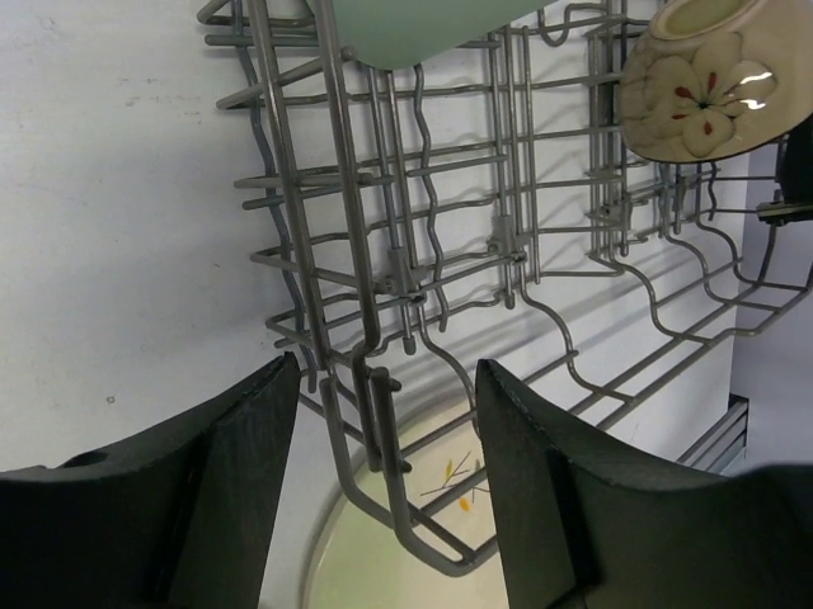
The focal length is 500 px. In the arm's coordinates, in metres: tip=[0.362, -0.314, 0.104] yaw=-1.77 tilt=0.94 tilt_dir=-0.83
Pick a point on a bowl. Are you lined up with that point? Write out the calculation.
Bowl: at (718, 75)
Where the gripper would land if lowered straight down: (380, 365)
Offset right in the image ≈ 0.204 m
Offset up in the image ≈ 0.119 m
Image right, in the arm's axes = (cos(yaw), sin(yaw)) = (cos(-1.77), sin(-1.77)) = (-0.198, -0.980)
Image up, in the arm's axes = (-sin(yaw), cos(yaw)) = (0.980, -0.198)
Move = offset right × image right + offset up × image up = 0.204 × (-0.198, -0.980) + 0.119 × (0.980, -0.198) = (0.076, -0.223) m
Target = tip + move = (0.362, -0.314) + (0.076, -0.223) = (0.438, -0.537) m
Length of the move = √(0.076² + (-0.223)²) = 0.236 m
Lined up (within 0.02 m)? 0.236 ≥ 0.02, so no
